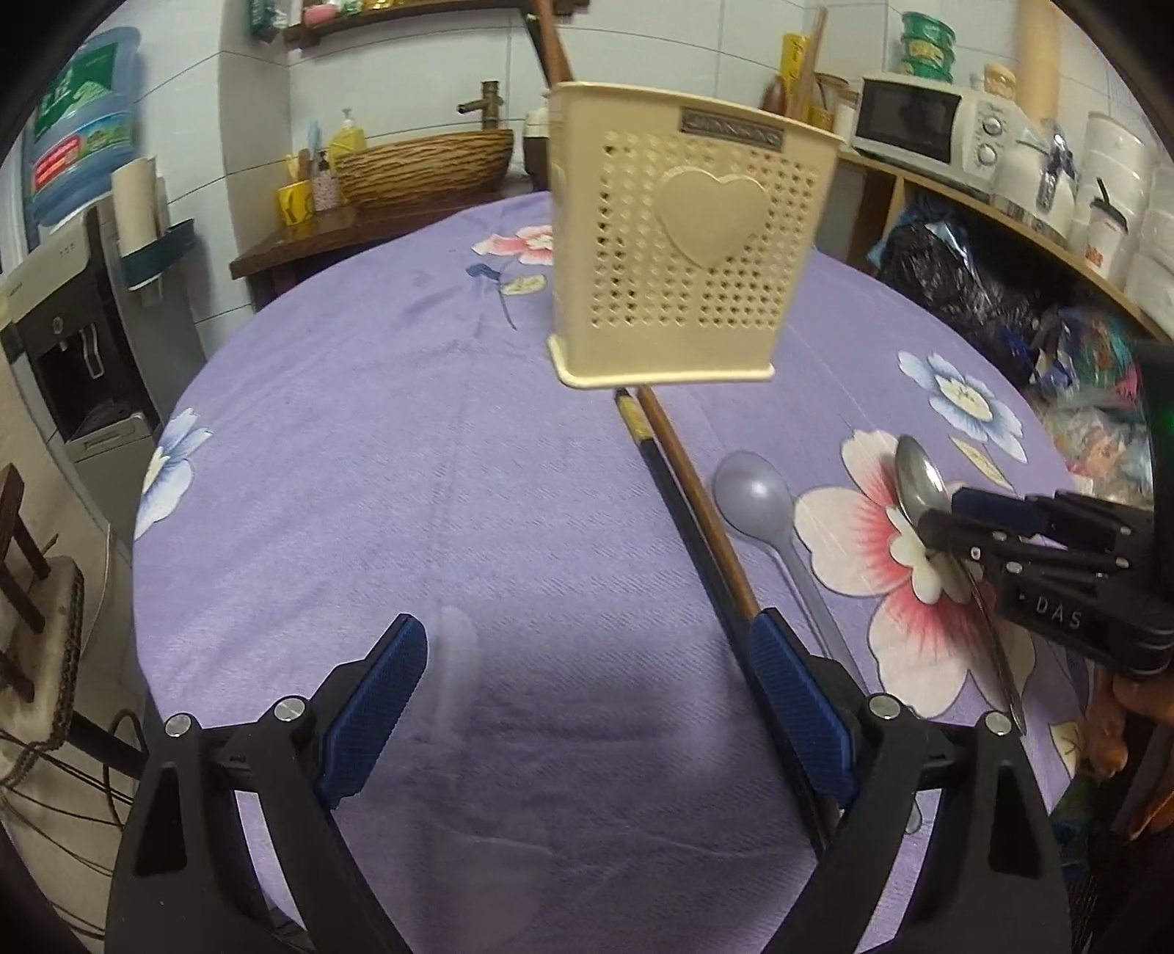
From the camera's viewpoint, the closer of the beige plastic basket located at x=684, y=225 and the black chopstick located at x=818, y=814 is the black chopstick.
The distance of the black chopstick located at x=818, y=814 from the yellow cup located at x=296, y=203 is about 124 cm.
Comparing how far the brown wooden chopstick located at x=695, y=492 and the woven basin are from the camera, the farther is the woven basin.
